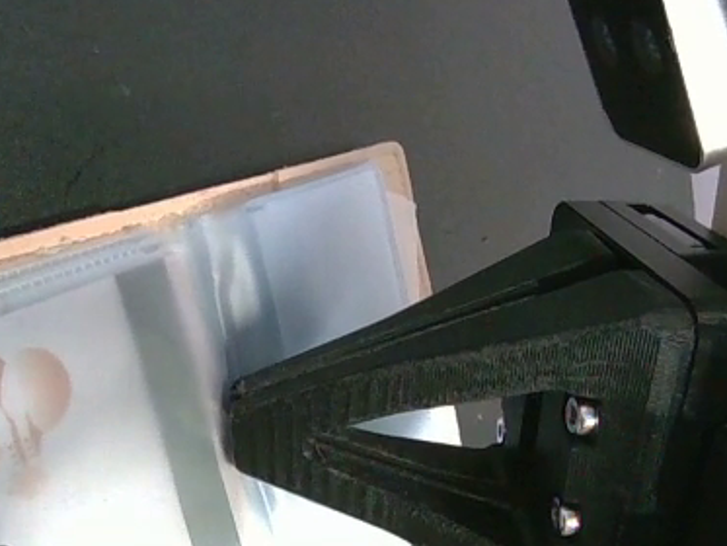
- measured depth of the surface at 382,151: 21.4 cm.
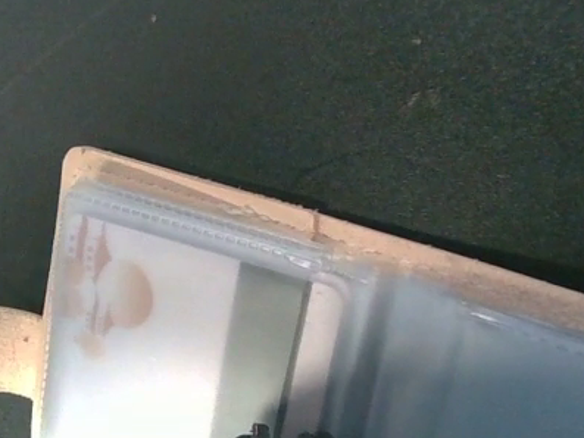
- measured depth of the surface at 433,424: 8.0 cm.
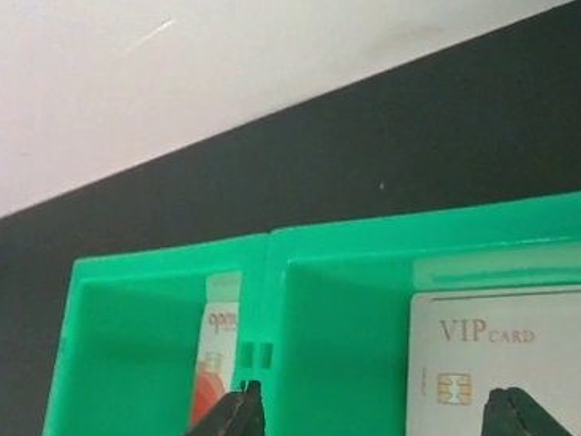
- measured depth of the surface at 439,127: 24.4 cm.
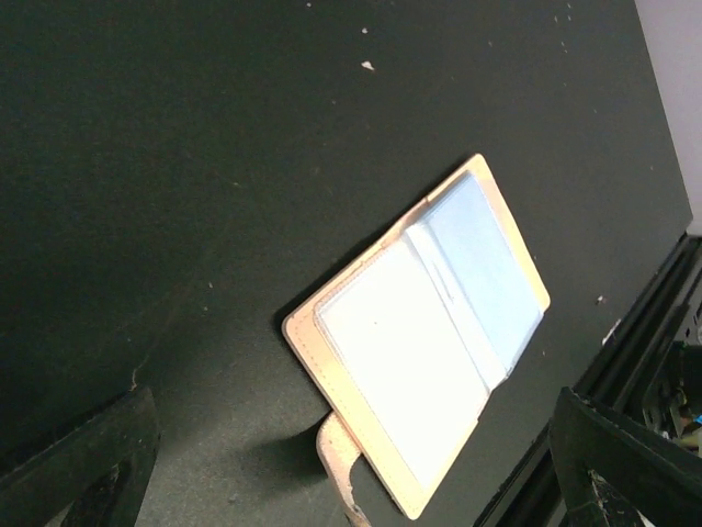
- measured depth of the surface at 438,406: 19.4 cm.
